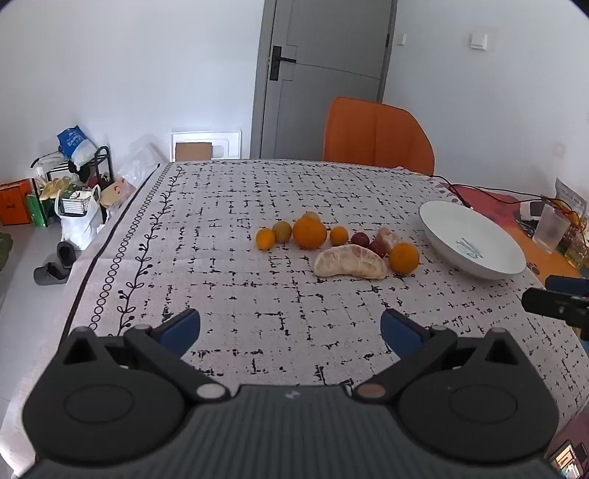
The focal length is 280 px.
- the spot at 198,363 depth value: 19.7 cm
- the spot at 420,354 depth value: 7.2 cm
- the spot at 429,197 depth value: 55.3 cm
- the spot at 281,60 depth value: 142.7 cm
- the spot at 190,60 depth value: 132.2 cm
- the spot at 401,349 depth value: 10.4 cm
